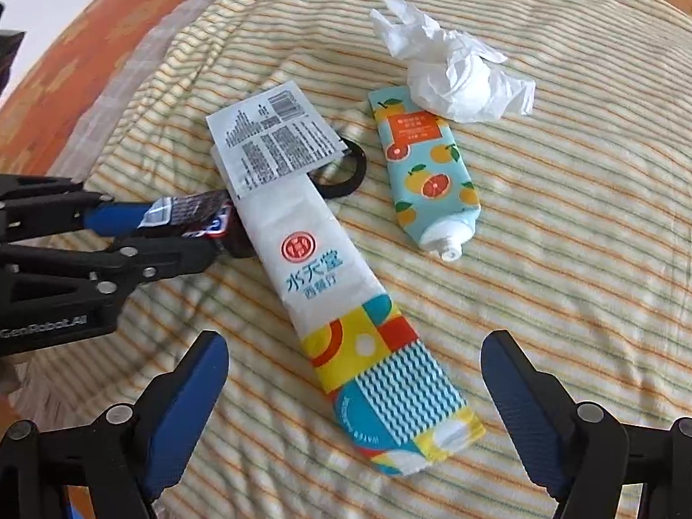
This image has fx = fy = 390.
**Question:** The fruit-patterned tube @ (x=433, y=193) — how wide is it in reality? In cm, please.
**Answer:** Around 3.5 centimetres across.

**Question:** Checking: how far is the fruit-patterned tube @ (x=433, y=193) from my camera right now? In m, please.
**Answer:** Maybe 0.169 metres.

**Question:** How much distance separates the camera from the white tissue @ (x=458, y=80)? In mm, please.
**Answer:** Approximately 163 millimetres.

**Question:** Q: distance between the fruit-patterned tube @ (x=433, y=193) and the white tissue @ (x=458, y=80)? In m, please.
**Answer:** Close to 0.054 metres.

